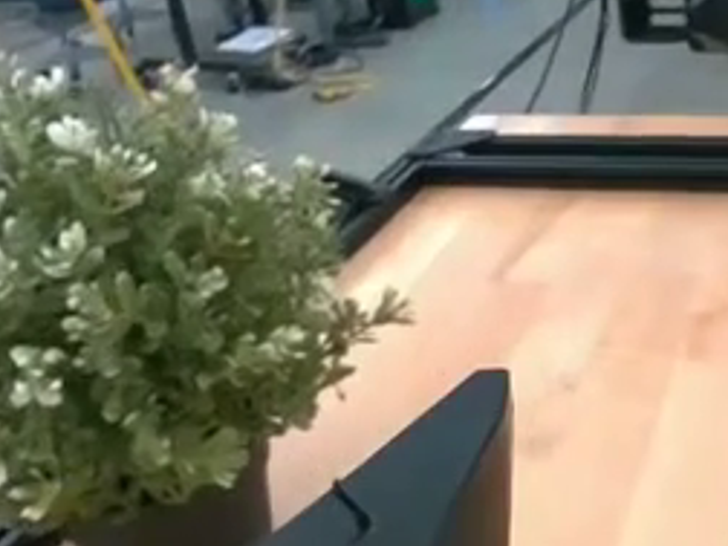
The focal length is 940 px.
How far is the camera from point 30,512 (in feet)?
0.98

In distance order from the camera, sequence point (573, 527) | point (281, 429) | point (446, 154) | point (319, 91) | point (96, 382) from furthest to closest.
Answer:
point (319, 91)
point (446, 154)
point (573, 527)
point (281, 429)
point (96, 382)

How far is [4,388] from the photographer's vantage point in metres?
0.30

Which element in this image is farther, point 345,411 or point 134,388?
point 345,411

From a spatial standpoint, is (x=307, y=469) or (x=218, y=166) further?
(x=307, y=469)

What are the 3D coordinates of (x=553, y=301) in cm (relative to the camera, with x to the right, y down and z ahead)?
(12.0, 1.8, 58.3)

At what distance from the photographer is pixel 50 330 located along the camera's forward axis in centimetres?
29.9

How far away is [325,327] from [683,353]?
254 mm

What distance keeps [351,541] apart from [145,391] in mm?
246

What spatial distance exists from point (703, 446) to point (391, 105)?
3.46 metres

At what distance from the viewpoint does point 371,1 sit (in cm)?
499.4

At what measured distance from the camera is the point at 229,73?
443.9 cm

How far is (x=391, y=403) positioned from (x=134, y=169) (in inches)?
10.40

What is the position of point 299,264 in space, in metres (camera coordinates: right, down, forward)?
(-0.022, -0.003, 0.347)

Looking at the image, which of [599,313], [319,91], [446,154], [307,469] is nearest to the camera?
[307,469]

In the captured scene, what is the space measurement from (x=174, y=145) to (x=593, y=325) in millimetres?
311

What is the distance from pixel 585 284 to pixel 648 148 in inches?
8.52

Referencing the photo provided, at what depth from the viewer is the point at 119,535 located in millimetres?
357

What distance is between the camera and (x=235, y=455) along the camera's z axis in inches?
11.67

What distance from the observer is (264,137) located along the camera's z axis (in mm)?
3716

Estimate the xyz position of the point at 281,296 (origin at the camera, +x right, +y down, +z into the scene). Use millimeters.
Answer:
(-26, 8, 327)

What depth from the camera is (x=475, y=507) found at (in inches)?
3.09

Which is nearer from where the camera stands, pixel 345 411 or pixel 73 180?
pixel 73 180
